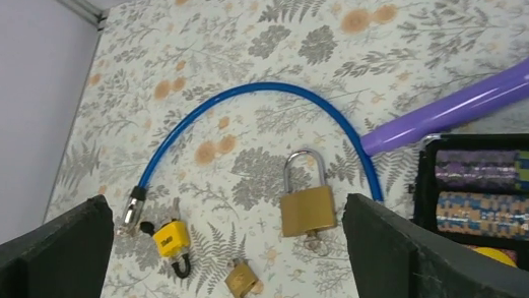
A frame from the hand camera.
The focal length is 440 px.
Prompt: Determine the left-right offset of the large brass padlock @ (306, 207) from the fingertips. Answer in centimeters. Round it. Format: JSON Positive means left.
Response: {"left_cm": -9}

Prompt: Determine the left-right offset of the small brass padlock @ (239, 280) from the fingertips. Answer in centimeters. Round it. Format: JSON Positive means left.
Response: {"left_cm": -1}

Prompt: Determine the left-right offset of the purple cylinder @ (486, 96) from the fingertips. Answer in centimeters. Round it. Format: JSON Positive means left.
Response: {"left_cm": -26}

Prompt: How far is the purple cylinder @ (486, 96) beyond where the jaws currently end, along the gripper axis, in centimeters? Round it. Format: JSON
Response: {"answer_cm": 24}

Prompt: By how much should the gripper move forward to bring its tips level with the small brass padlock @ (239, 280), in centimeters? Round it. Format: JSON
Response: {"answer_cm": 14}

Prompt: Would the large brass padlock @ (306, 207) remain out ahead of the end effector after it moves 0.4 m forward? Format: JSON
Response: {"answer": false}

